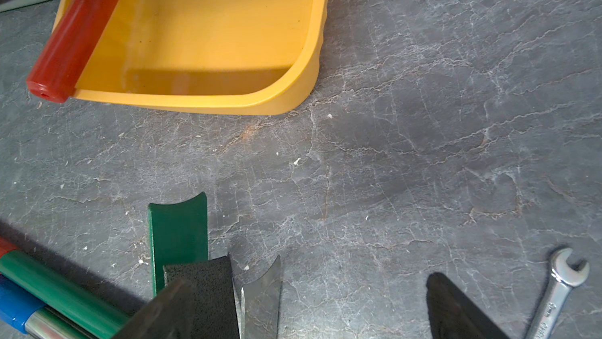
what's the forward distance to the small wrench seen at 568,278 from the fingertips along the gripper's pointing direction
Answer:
2.4in.
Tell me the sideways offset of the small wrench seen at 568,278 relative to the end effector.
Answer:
Right by 6.7in.
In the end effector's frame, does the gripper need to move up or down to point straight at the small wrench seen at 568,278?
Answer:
Down.
